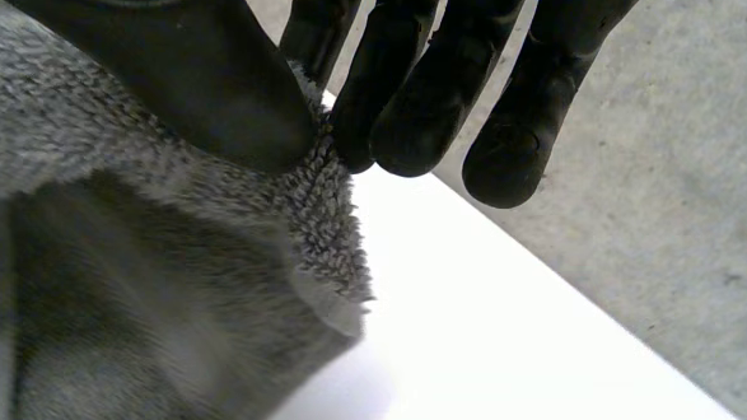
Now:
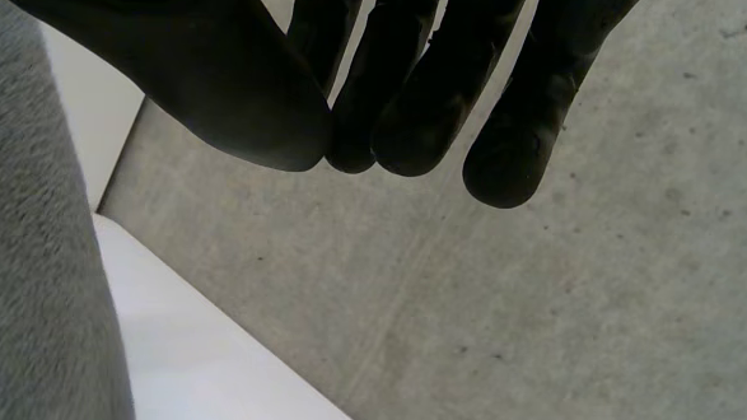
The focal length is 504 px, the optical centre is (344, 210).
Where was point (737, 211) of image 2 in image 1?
out of view
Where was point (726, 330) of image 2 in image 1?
out of view
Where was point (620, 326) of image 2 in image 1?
[680, 28]
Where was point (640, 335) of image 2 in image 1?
[700, 37]
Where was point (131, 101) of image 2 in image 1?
out of view
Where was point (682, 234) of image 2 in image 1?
out of view
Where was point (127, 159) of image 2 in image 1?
out of view
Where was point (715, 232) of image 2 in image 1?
out of view
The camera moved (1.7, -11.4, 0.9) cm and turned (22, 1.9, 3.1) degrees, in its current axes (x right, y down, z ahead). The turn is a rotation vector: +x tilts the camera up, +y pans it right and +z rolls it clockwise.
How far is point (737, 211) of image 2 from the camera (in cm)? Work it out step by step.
Same point in image 1: out of view, so can't triangulate
Depth ≈ 46.3 cm
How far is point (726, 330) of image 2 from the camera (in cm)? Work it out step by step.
Same point in image 1: out of view, so can't triangulate
Depth ≈ 45.7 cm
